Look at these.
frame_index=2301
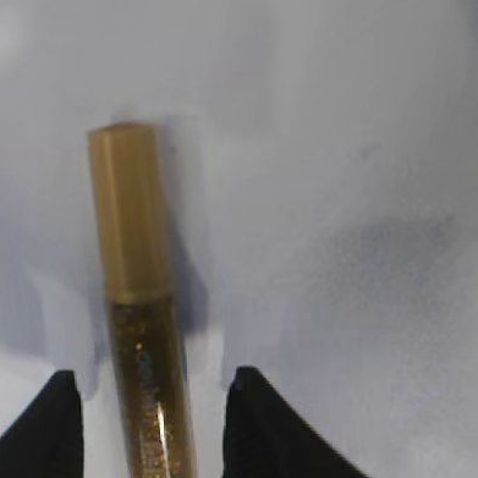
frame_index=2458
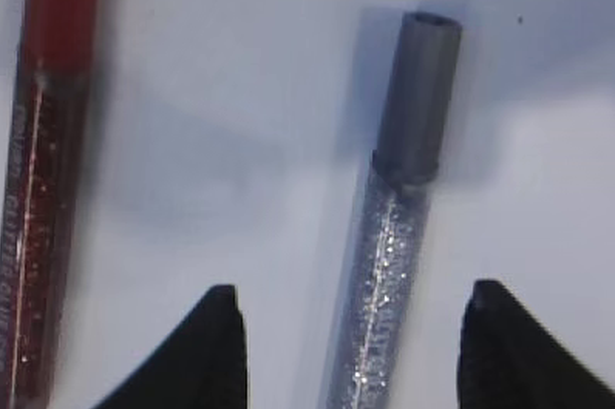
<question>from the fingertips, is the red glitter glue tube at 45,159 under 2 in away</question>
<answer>no</answer>
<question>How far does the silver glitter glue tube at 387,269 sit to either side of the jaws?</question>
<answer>0.3 in right</answer>
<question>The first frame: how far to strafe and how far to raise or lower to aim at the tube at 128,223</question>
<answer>0.2 in left, 1.3 in up</answer>
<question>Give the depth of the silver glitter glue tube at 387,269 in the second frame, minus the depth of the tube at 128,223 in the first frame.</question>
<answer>2.0 in</answer>
